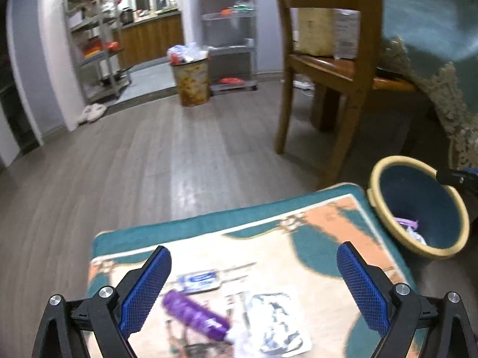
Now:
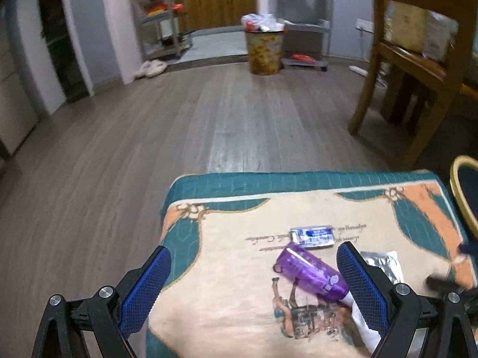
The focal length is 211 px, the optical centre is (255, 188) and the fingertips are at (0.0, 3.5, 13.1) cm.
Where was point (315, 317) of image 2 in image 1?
[206, 353]
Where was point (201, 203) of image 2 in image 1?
[110, 258]
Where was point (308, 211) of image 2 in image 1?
[195, 257]
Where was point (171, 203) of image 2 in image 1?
[91, 260]
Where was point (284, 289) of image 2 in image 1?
[176, 330]
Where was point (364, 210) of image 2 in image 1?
[254, 247]
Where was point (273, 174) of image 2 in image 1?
[167, 224]
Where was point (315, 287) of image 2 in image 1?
[196, 328]
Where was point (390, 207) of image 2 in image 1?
[286, 238]
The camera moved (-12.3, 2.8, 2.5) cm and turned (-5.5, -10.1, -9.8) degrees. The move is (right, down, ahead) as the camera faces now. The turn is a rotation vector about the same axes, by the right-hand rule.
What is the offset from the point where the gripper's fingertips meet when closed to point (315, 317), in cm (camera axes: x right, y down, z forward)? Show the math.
Match in image 1: (206, 353)
Lens distortion: too large to triangulate
Estimated depth ~ 19.9 cm
Right of the camera ~ 6.7 cm
Down from the camera ~ 14.6 cm
From the fingertips = (right, down, depth) - fingertips = (6.7, 14.6, 19.9) - (0.0, 3.5, 13.1) = (6.7, 11.1, 6.8) cm
Between the fingers? no
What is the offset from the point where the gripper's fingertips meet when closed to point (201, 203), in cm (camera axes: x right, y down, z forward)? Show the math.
Match in image 1: (110, 258)
Lens distortion: too large to triangulate
Estimated depth ~ 29.6 cm
Right of the camera ~ -7.8 cm
Down from the camera ~ 2.2 cm
From the fingertips = (right, down, depth) - fingertips = (-7.8, 2.2, 29.6) - (0.0, 3.5, 13.1) = (-7.8, -1.3, 16.5) cm
Between the fingers? no
